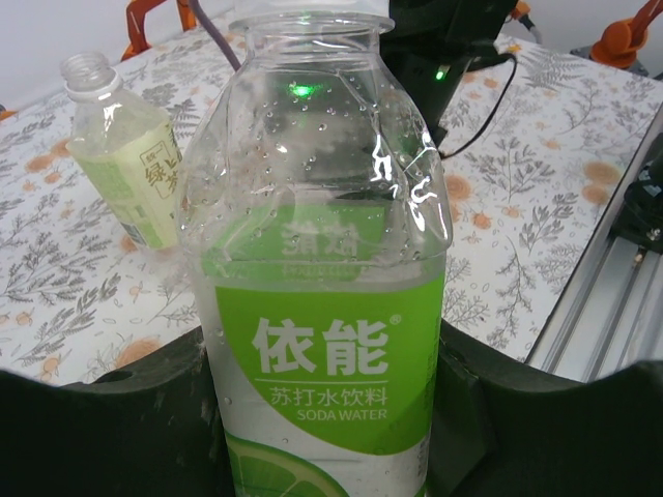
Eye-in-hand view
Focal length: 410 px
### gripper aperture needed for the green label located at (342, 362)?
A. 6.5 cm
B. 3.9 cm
B

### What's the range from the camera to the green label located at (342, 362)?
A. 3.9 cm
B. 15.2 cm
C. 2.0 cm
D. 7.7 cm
D

